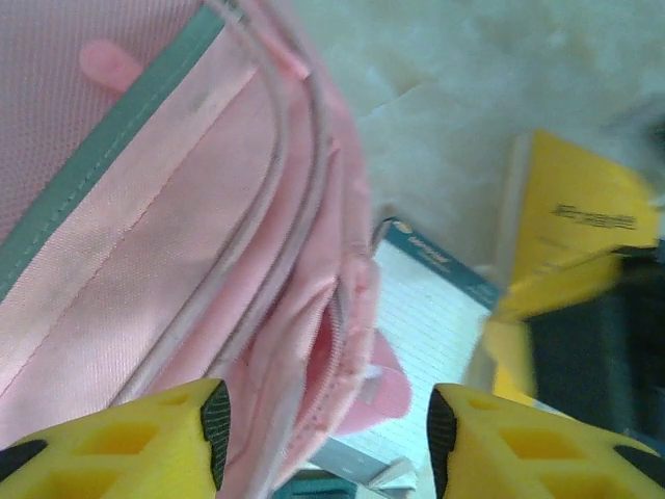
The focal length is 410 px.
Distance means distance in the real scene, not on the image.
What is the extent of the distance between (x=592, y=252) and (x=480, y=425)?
0.277 meters

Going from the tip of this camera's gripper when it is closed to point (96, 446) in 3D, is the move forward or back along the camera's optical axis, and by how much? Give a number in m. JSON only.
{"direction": "back", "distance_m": 0.026}

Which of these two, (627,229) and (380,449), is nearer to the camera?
(380,449)

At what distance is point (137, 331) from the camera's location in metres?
0.130

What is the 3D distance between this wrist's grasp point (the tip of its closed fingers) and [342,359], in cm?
7.8

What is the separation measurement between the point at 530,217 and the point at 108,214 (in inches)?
9.83

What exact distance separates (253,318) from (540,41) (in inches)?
11.97

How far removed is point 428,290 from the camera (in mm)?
250

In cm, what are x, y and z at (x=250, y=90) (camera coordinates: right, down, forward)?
(-2.7, -5.8, 14.6)

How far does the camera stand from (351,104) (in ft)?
0.825

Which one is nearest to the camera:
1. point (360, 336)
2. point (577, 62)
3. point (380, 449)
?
point (360, 336)

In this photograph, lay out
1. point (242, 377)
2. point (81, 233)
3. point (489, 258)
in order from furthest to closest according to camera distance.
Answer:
point (489, 258)
point (242, 377)
point (81, 233)

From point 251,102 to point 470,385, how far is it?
8.81 inches

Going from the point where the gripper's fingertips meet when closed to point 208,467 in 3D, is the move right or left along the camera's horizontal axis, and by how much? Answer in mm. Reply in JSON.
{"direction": "left", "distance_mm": 24}

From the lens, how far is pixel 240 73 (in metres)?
0.144

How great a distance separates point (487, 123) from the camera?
28.5 cm

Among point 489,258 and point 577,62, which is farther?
point 577,62

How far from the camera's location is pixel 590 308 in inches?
5.80

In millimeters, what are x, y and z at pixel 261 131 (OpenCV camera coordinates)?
(-23, -44, 147)

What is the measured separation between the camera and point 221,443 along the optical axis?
0.296ft

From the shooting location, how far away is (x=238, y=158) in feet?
0.472

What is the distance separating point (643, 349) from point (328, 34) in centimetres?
22.7

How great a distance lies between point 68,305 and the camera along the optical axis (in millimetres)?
122

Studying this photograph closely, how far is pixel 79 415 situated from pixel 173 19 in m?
0.132

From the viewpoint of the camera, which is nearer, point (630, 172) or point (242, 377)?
point (242, 377)

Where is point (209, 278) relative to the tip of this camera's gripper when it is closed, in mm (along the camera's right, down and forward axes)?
(-41, -26, 46)

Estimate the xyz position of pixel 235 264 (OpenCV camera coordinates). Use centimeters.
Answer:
(-3.2, 0.4, 14.6)
